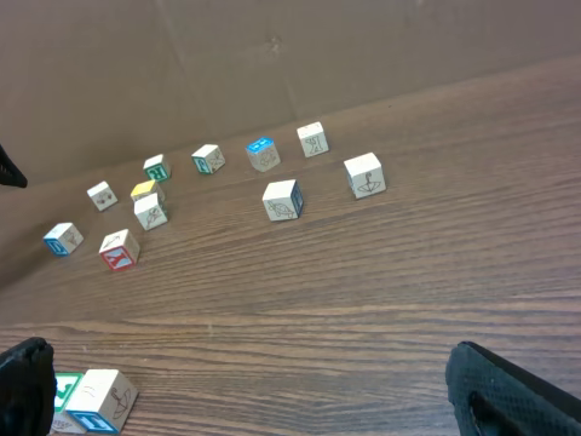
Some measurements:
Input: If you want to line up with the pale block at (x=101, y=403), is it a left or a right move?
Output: left
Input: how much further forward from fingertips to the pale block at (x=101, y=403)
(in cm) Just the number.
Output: 11.0
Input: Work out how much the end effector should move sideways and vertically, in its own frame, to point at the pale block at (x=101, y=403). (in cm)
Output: 10.6 to the left, 14.8 down
